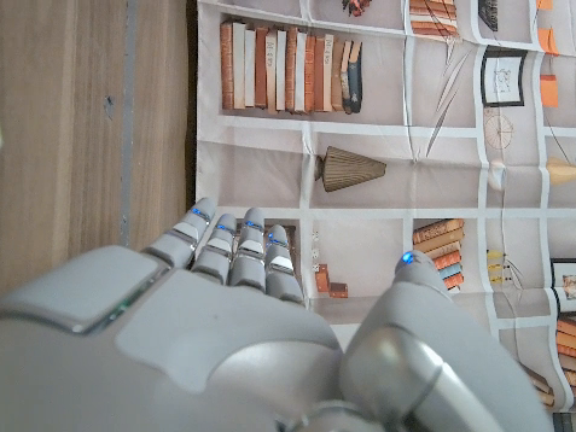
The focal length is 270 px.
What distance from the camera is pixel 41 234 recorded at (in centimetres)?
14.2

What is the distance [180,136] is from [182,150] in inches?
0.83

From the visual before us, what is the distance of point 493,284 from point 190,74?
2.178 feet

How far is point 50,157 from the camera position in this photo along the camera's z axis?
0.147m

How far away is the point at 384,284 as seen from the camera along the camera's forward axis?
0.487 meters

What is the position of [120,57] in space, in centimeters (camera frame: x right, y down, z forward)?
(-13.9, -12.1, 22.6)

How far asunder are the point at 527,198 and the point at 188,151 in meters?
0.655

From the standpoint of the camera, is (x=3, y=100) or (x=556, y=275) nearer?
(x=3, y=100)

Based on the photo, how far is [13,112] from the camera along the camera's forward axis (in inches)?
4.95

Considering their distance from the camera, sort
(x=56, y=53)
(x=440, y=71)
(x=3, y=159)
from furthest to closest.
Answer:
(x=440, y=71) > (x=56, y=53) > (x=3, y=159)

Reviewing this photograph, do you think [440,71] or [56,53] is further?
[440,71]

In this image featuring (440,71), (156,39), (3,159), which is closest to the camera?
(3,159)

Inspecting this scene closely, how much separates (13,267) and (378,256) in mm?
476

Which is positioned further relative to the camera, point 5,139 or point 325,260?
point 325,260

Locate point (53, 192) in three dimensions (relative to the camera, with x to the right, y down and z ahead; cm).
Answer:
(-13.0, -1.2, 15.0)

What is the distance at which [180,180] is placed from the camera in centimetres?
41.6

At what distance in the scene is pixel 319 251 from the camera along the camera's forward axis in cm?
48.0

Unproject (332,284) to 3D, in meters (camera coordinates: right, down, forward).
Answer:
(0.079, 0.112, 0.470)

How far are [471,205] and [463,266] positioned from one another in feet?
0.363

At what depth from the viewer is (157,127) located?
0.316 m

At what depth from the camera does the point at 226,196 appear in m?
0.453

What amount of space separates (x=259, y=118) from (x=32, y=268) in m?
0.385

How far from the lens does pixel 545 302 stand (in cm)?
52.1
